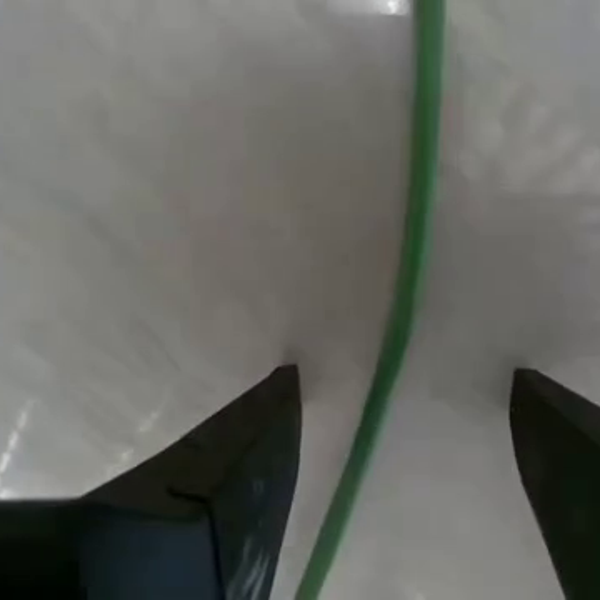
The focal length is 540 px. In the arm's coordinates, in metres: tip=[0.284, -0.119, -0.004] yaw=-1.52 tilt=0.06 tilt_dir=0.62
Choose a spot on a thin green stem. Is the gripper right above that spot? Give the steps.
Thin green stem: pixel (392, 335)
Going straight down, the gripper lands at: (408, 390)
Offset right in the picture ≈ -0.003 m
Offset up in the picture ≈ 0.012 m
Picture right, in the arm's axes = (cos(yaw), sin(yaw)) = (cos(-1.52), sin(-1.52)) = (0.051, -0.999)
Picture up, in the arm's axes = (-sin(yaw), cos(yaw)) = (0.999, 0.051)
Move = offset right × picture right + offset up × picture up = -0.003 × (0.051, -0.999) + 0.012 × (0.999, 0.051) = (0.012, 0.004) m
New position = tip + move = (0.284, -0.119) + (0.012, 0.004) = (0.296, -0.115) m
Length of the move = √(0.012² + 0.004²) = 0.013 m
Lined up (within 0.02 m)? 0.013 < 0.02, so yes
